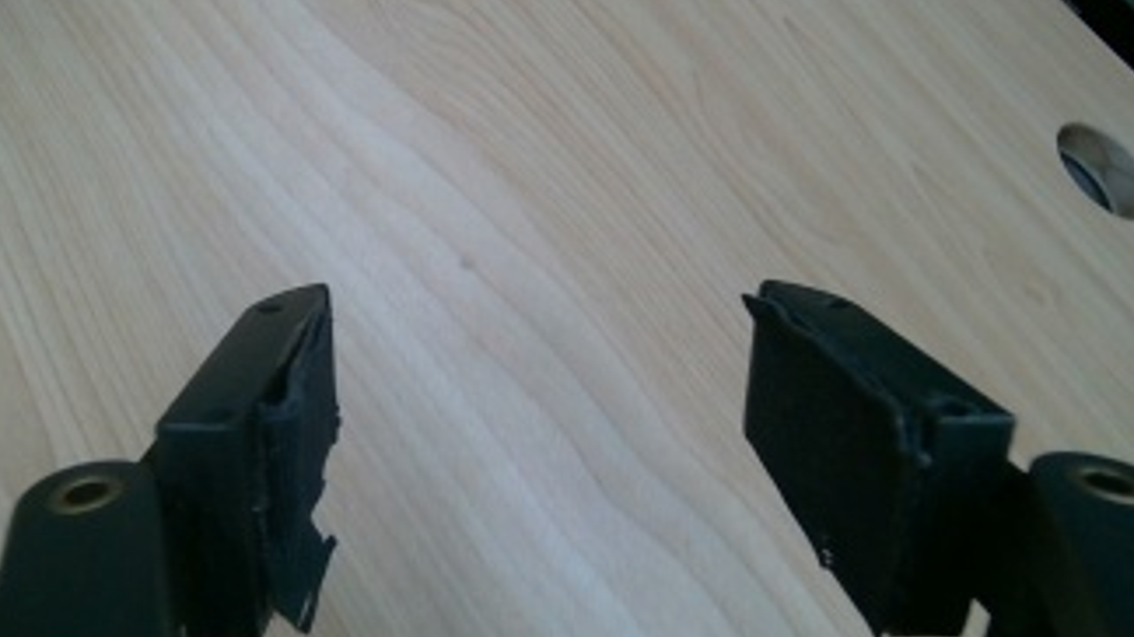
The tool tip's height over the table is 8 centimetres.
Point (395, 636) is 0 centimetres above the table.
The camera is 18 centimetres above the table.
